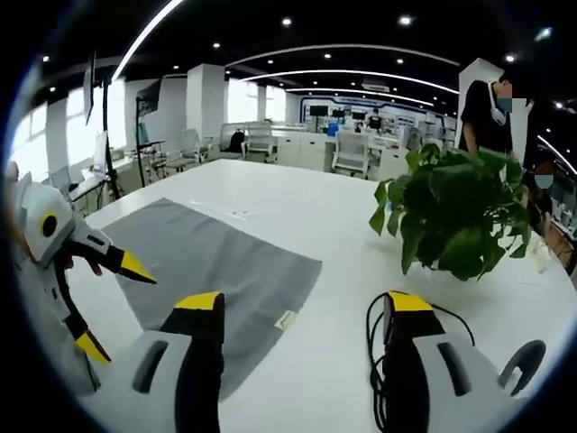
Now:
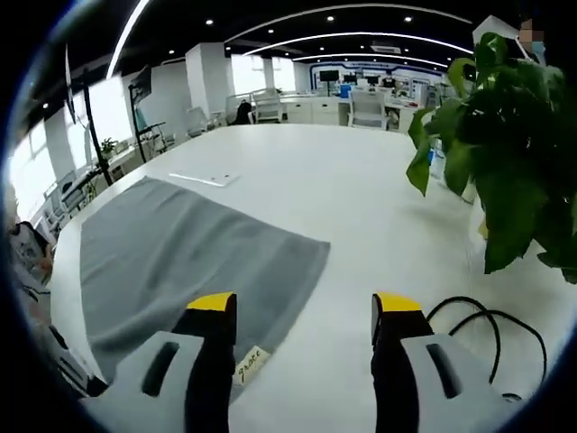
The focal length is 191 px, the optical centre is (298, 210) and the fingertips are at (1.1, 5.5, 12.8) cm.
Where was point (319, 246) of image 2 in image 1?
[314, 263]
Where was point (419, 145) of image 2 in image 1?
[380, 202]
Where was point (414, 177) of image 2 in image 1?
[374, 224]
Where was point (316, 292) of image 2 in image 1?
[310, 298]
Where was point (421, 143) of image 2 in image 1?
[381, 201]
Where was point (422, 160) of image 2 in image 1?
[380, 213]
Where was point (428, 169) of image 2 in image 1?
[383, 219]
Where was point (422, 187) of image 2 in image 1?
[378, 231]
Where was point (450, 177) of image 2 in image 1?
[390, 228]
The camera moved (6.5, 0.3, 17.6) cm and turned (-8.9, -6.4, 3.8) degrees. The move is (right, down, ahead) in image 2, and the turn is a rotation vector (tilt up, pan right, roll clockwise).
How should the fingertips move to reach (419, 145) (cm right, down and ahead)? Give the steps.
In image 1: (380, 202)
Lens distortion: too large to triangulate
Depth ~ 23.9 cm
Right of the camera ~ 18.6 cm
Down from the camera ~ -10.0 cm
From the fingertips = (right, down, depth) - fingertips = (18.6, -10.0, 23.9) - (1.1, 5.5, 12.8) = (17.5, -15.5, 11.1) cm
Would closing now pinch that exact spot? no
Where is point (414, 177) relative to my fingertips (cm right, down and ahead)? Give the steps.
In image 1: (374, 224)
Lens distortion: too large to triangulate
Depth ~ 24.5 cm
Right of the camera ~ 17.3 cm
Down from the camera ~ -5.0 cm
From the fingertips = (right, down, depth) - fingertips = (17.3, -5.0, 24.5) - (1.1, 5.5, 12.8) = (16.2, -10.5, 11.7) cm
Would closing now pinch that exact spot? no
